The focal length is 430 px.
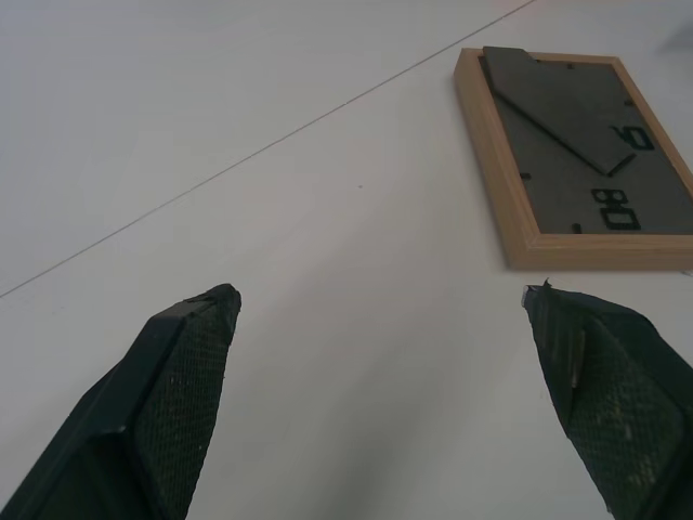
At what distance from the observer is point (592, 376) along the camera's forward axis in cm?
7.4

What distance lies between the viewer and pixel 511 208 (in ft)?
0.728

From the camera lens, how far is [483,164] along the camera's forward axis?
25.5 centimetres

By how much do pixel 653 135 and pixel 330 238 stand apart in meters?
0.211

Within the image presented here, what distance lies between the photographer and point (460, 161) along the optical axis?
26.6cm

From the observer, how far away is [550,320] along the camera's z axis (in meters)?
0.088

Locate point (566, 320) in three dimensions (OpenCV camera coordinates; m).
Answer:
(0.042, 0.011, 0.081)

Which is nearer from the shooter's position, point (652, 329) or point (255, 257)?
point (652, 329)

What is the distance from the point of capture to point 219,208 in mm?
227

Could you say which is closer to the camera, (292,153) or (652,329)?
(652,329)

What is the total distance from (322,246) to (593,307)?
15.7 centimetres

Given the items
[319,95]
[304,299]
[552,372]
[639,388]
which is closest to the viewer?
[639,388]

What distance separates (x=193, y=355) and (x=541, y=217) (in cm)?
19.4

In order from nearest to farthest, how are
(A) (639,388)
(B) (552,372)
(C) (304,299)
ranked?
(A) (639,388) < (B) (552,372) < (C) (304,299)

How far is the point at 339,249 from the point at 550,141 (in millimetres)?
141

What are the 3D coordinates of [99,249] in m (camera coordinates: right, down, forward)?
(-0.122, -0.006, 0.208)

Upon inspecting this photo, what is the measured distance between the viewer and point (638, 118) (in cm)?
26.7

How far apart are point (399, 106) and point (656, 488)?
266 mm

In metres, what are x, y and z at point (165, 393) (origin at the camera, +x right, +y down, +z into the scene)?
(-0.028, 0.020, 0.065)

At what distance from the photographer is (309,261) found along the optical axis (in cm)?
21.6

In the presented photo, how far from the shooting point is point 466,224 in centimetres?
24.1

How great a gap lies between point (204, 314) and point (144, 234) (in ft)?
0.502

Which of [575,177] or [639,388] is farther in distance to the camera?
[575,177]
